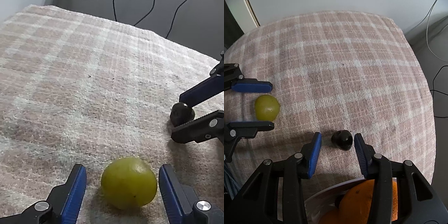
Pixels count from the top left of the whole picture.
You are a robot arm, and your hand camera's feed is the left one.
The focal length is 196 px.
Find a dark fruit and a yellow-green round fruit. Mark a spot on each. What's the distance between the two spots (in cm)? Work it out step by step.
Dark fruit: at (181, 111), depth ~ 18.0 cm
Yellow-green round fruit: at (128, 182), depth ~ 10.3 cm
Offset in the image plane ~ 6.7 cm
Depth offset = 18.0 - 10.3 = 7.7 cm
Straight-line distance = sqrt(offset in the image plane**2 + depth offset**2) = sqrt(6.7**2 + 7.7**2) = 10.2 cm
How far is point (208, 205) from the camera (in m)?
0.072
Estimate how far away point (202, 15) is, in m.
0.535
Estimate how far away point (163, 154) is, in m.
0.156
